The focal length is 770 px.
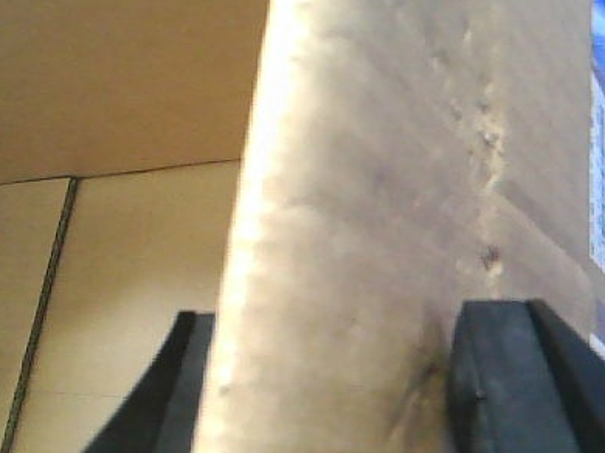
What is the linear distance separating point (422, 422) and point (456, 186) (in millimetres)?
37

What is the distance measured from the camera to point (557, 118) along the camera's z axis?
16.7cm

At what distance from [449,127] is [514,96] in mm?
32

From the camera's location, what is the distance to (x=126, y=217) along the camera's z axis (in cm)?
41.6

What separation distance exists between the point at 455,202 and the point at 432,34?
0.026 m

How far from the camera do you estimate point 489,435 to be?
0.082 metres

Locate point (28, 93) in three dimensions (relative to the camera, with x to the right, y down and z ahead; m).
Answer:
(-0.125, -0.061, 0.356)

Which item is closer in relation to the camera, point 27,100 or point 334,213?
point 334,213

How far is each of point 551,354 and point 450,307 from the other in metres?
0.022

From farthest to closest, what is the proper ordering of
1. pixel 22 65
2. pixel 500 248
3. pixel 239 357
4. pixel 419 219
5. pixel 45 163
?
pixel 45 163
pixel 22 65
pixel 500 248
pixel 419 219
pixel 239 357

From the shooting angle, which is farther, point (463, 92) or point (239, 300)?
point (463, 92)

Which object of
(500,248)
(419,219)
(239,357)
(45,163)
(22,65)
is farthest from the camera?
(45,163)

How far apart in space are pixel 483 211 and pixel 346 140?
44mm

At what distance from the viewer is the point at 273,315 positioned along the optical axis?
8.0 centimetres

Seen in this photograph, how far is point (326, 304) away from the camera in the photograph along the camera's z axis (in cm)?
8.6

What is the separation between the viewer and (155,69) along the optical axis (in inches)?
12.79

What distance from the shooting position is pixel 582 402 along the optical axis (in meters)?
0.082

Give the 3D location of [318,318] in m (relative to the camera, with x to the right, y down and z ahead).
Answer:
(0.002, 0.010, 0.085)

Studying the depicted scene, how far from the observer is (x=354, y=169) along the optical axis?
0.305 feet

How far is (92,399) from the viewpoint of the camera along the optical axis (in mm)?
381

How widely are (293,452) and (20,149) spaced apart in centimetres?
36.1

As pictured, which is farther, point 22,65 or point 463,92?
point 22,65

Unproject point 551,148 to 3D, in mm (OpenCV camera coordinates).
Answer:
(54, -17, 162)
